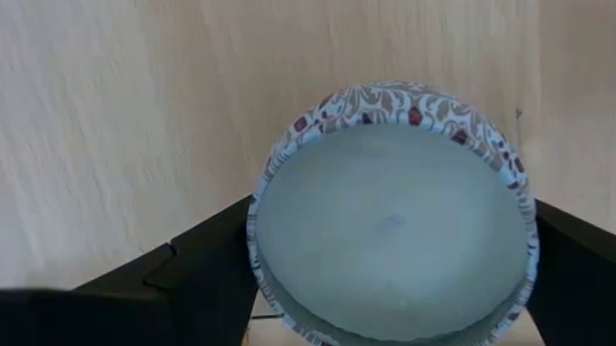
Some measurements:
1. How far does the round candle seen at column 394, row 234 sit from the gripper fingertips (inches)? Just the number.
0.6
